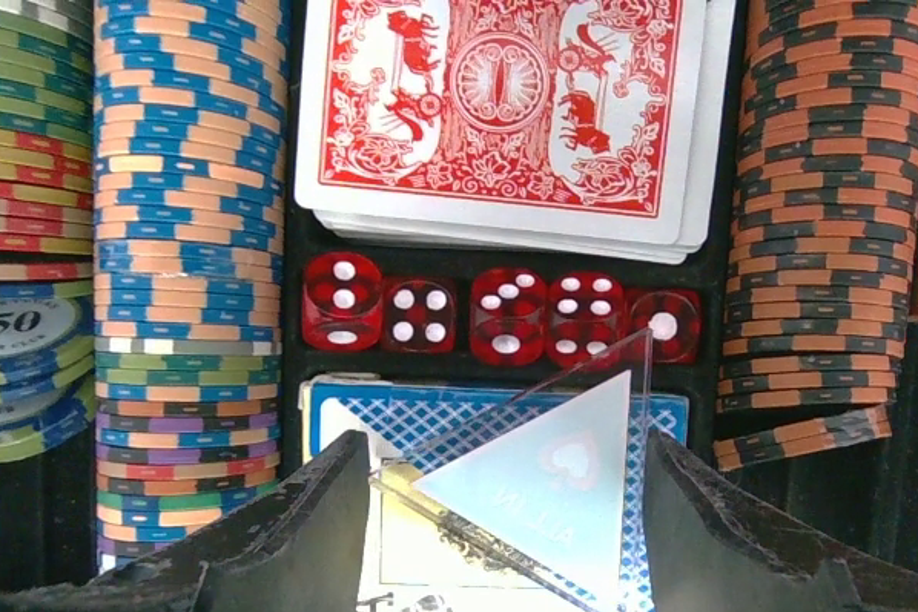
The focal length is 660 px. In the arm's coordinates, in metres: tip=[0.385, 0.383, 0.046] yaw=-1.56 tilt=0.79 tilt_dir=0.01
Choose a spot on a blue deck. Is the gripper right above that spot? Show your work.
Blue deck: at (475, 589)
Where the gripper would land: (509, 443)
Offset right in the image: about -0.008 m
Offset up in the image: about -0.037 m
Image right, in the arm's axes = (cos(yaw), sin(yaw)) = (cos(-1.56), sin(-1.56)) = (0.011, -1.000)
Image up, in the arm's axes = (-sin(yaw), cos(yaw)) = (1.000, 0.011)
Move = offset right * image right + offset up * image up = -0.008 * (0.011, -1.000) + (-0.037) * (1.000, 0.011) = (-0.037, 0.008) m
Goal = tip + move = (0.385, 0.383) + (-0.037, 0.008) = (0.348, 0.391) m
Length of the move = sqrt((-0.037)^2 + 0.008^2) = 0.038 m
Lined up (within 0.02 m)? 0.038 >= 0.02, so no
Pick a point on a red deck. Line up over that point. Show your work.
Red deck: at (505, 108)
Where the gripper would land: (509, 443)
Offset right in the image: about -0.001 m
Offset up in the image: about 0.074 m
Image right, in the arm's axes = (cos(yaw), sin(yaw)) = (cos(-1.56), sin(-1.56)) = (0.011, -1.000)
Image up, in the arm's axes = (-sin(yaw), cos(yaw)) = (1.000, 0.011)
Move = offset right * image right + offset up * image up = -0.001 * (0.011, -1.000) + 0.074 * (1.000, 0.011) = (0.074, 0.002) m
Goal = tip + move = (0.385, 0.383) + (0.074, 0.002) = (0.459, 0.385) m
Length of the move = sqrt(0.074^2 + 0.002^2) = 0.074 m
Lined up to begin with (within 0.02 m)? 0.074 >= 0.02, so no
